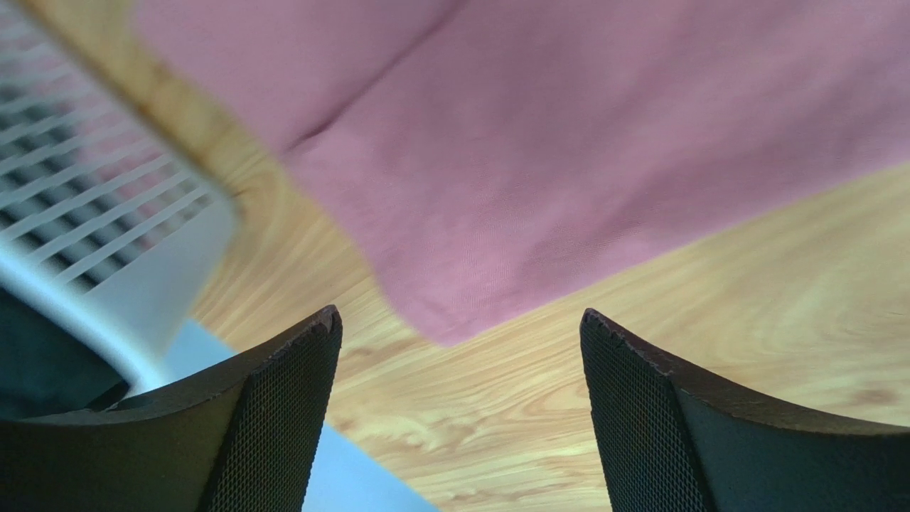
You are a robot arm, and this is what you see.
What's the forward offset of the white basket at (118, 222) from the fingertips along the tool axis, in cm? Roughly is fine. 5 cm
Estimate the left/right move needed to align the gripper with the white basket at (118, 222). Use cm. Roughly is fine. 14 cm to the left
